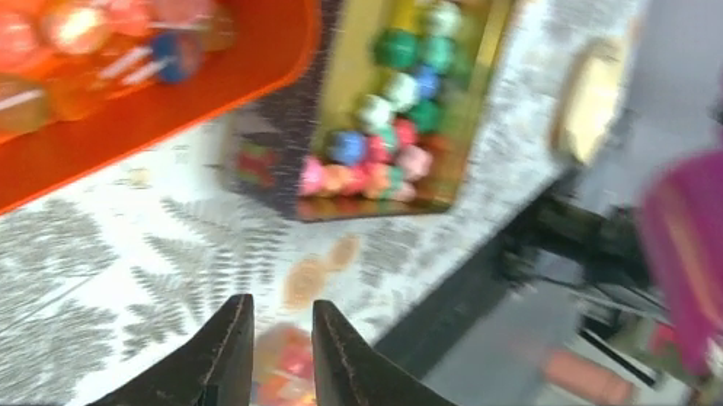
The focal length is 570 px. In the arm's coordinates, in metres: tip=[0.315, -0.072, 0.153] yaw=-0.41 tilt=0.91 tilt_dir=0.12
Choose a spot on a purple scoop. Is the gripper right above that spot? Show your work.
Purple scoop: at (700, 213)
Spot straight below the gripper: (38, 184)
Error right in the image ~ 0.181 m
Error up in the image ~ -0.010 m
Image right, in the arm's axes = (cos(yaw), sin(yaw)) = (cos(-0.41), sin(-0.41)) = (0.917, -0.399)
Image up, in the arm's axes = (-sin(yaw), cos(yaw)) = (0.399, 0.917)
Move = error right * image right + error up * image up = 0.181 * (0.917, -0.399) + (-0.010) * (0.399, 0.917) = (0.162, -0.081) m
New position = tip + move = (0.315, -0.072) + (0.162, -0.081) = (0.477, -0.153) m
Distance to move = sqrt(0.162**2 + (-0.081)**2) = 0.181 m
Lined up (within 0.02 m)? 0.181 >= 0.02, so no
